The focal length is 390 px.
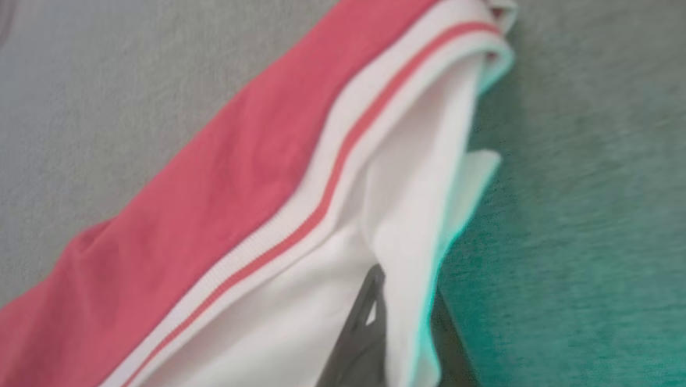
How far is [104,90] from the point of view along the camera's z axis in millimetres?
209

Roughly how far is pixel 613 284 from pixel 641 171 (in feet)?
0.083

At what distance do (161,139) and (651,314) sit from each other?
17.5 cm

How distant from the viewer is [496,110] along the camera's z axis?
0.317 ft

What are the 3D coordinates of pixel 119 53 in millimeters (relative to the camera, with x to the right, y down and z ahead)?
(-108, -67, 210)

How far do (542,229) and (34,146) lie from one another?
0.277 metres

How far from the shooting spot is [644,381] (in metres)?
0.068

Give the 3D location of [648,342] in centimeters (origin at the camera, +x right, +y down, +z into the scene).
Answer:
(6.4, 3.0, 6.9)

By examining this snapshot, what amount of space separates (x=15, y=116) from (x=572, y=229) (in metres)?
0.336

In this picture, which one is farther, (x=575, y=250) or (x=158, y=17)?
(x=158, y=17)

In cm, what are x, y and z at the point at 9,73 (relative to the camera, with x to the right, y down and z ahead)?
(-24.6, -8.8, 32.1)

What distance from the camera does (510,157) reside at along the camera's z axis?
0.092 meters

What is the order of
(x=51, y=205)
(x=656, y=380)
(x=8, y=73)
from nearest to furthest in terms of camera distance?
(x=656, y=380) < (x=51, y=205) < (x=8, y=73)

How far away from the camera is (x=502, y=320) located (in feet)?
0.278

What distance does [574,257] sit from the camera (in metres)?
0.080

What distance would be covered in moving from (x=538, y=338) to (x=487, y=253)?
0.91 inches

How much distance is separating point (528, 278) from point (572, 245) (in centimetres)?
1.2

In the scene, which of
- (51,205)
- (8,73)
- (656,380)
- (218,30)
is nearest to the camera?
(656,380)

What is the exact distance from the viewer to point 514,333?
0.083 metres

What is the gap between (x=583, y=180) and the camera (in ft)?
0.270

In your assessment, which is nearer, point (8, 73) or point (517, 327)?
point (517, 327)

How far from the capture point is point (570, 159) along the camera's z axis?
0.278 feet

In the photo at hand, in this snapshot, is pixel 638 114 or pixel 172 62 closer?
pixel 638 114
